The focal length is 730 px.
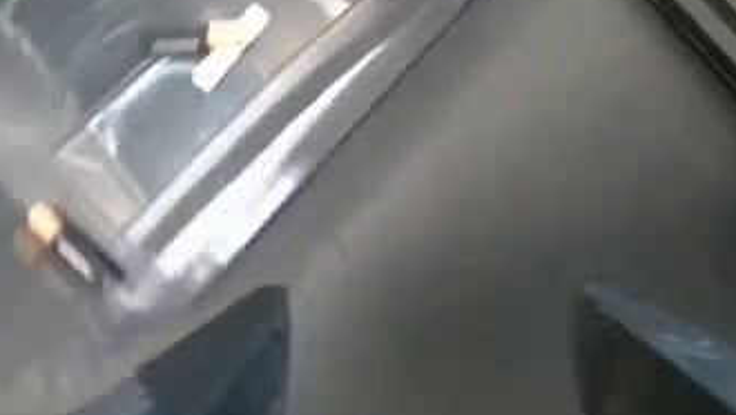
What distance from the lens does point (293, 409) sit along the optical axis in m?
0.297

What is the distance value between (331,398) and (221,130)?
0.393ft

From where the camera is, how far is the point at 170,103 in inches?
12.05

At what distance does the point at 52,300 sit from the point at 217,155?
0.310 feet

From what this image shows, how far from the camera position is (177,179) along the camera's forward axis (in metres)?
0.304

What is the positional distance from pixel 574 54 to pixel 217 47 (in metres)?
0.148

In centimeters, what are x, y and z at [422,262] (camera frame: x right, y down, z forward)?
(2.2, 2.2, 29.5)

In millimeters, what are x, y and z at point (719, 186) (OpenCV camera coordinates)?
(139, -8, 286)

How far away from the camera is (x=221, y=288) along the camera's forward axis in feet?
0.989

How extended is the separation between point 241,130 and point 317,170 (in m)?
0.036

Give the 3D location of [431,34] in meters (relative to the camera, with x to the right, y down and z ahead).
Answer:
(0.026, -0.072, 0.300)

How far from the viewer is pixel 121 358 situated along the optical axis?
304mm

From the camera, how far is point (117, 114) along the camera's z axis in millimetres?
308

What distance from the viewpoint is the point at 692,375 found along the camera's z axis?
0.074m

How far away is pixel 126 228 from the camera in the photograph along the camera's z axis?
1.002 ft

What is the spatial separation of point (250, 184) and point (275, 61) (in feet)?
0.173

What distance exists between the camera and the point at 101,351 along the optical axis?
0.305 metres

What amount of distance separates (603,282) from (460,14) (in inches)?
4.85
